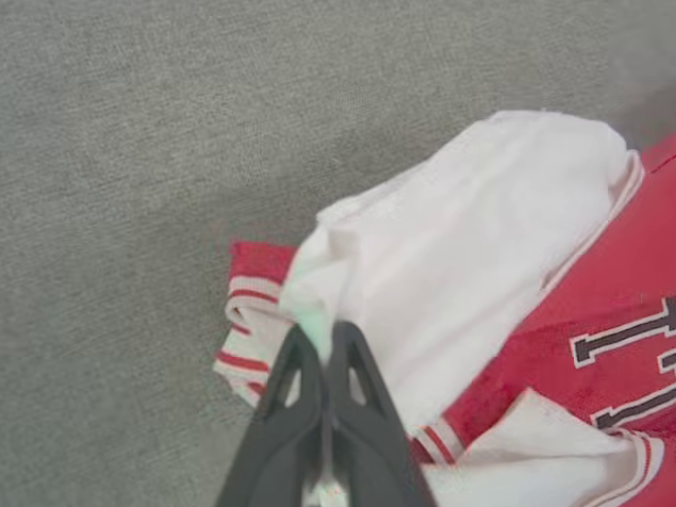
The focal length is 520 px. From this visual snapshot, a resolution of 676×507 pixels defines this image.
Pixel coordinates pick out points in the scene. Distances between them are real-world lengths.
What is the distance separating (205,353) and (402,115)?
0.132 meters

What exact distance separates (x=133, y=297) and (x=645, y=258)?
0.722 feet

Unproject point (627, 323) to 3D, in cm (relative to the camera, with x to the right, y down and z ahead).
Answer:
(13.2, 3.2, 23.8)

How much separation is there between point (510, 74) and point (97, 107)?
0.614ft

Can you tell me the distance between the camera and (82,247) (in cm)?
20.0

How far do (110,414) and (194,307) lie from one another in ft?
0.161

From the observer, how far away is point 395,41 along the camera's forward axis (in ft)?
0.797

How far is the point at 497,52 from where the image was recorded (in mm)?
251

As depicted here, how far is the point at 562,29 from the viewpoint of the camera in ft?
0.862

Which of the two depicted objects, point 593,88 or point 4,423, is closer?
point 4,423

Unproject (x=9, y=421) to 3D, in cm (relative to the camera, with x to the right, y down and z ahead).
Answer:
(-11.8, 6.0, 18.5)

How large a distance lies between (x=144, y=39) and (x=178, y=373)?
142mm

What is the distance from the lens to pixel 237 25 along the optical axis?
232mm

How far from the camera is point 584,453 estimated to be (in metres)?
0.220

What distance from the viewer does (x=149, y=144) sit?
0.213 m

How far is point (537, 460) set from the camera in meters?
0.211

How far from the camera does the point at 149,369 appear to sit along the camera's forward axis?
0.197 meters

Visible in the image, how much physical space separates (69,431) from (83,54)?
152 mm

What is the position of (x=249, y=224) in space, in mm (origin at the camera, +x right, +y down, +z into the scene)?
(-36, -12, 213)
